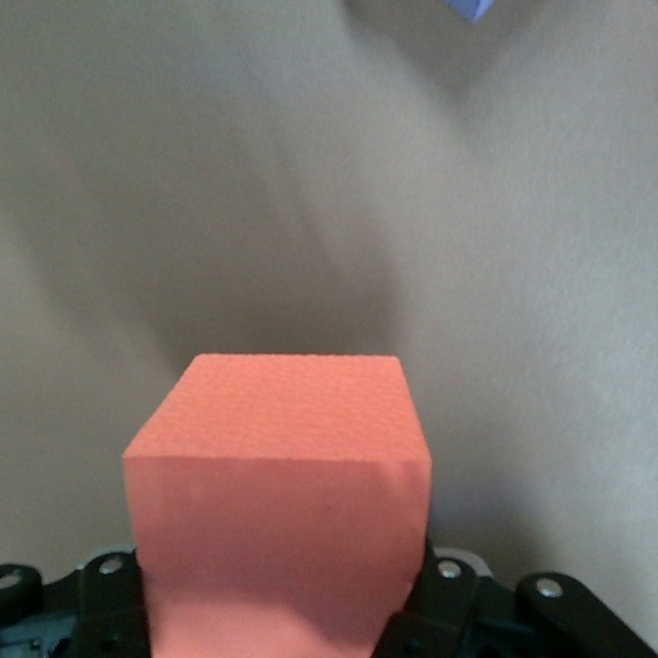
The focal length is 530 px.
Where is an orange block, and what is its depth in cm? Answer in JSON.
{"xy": [278, 469], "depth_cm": 9.8}
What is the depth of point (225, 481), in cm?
9.9
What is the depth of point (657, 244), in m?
0.185
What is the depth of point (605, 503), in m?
0.214
